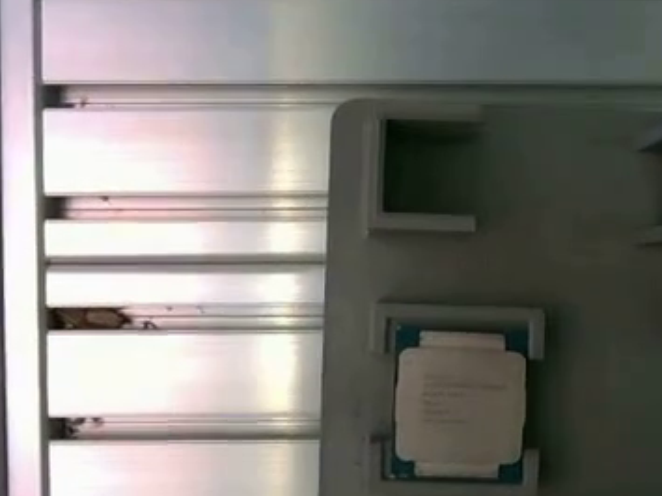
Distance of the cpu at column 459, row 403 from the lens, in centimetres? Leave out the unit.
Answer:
24.0
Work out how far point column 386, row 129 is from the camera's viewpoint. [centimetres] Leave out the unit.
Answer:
23.6
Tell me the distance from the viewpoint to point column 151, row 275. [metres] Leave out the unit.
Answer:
0.271
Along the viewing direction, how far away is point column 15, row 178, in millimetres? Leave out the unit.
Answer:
275
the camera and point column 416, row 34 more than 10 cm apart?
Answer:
yep
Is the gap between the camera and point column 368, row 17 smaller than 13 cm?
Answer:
nope
